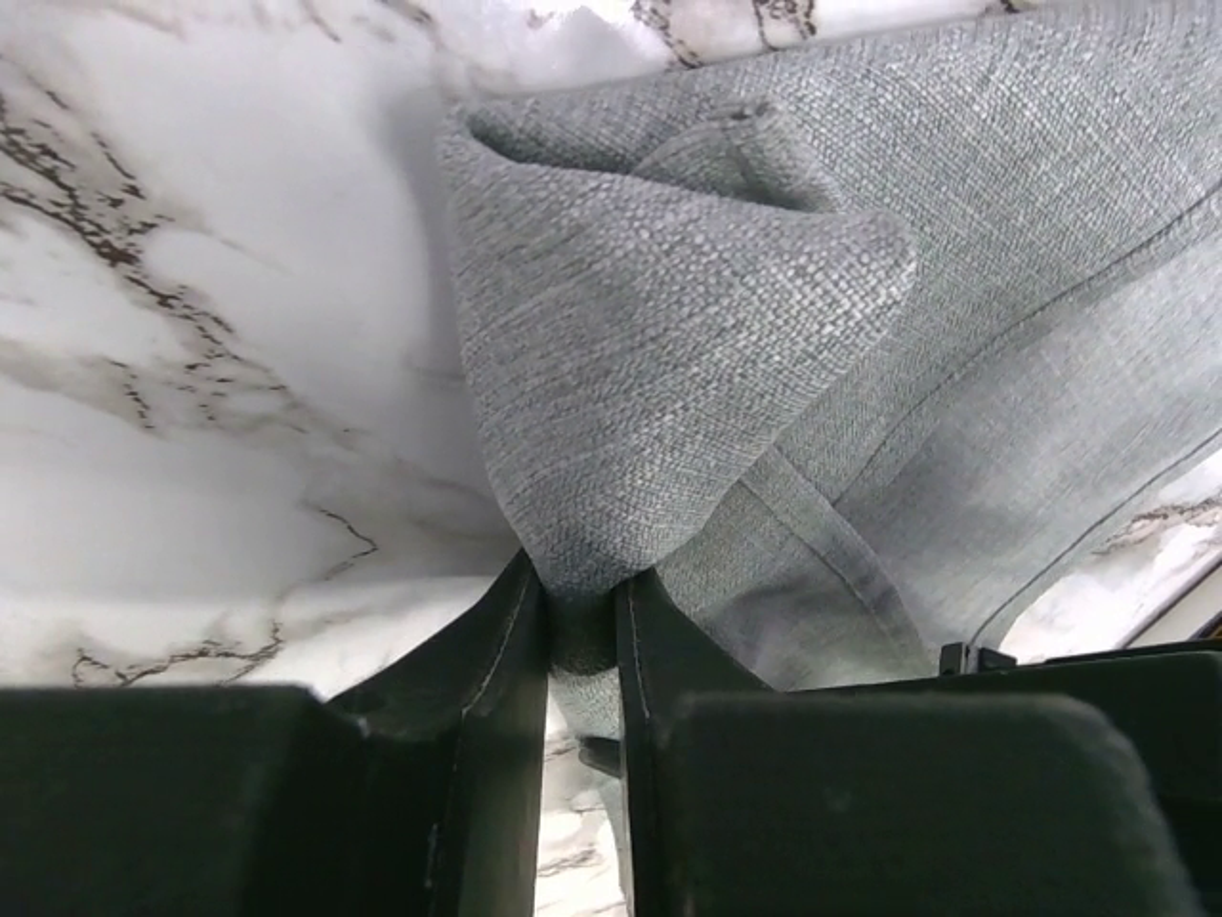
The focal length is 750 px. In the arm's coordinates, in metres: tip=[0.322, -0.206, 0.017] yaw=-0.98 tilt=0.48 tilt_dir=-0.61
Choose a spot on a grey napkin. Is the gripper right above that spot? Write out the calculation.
Grey napkin: pixel (842, 329)
Going straight down, the gripper lands at: (575, 548)
Gap right in the image: about 0.023 m
Gap up in the image: about 0.064 m
Image right, in the arm's axes = (cos(yaw), sin(yaw)) = (cos(-0.98), sin(-0.98)) = (0.557, -0.830)
Image up, in the arm's axes = (-sin(yaw), cos(yaw)) = (0.830, 0.557)
Move = gap right * image right + gap up * image up = 0.023 * (0.557, -0.830) + 0.064 * (0.830, 0.557) = (0.066, 0.017) m
New position = tip + move = (0.322, -0.206) + (0.066, 0.017) = (0.388, -0.189) m
Distance to move = sqrt(0.066^2 + 0.017^2) = 0.068 m
Lined up (within 0.02 m)? 0.068 >= 0.02, so no
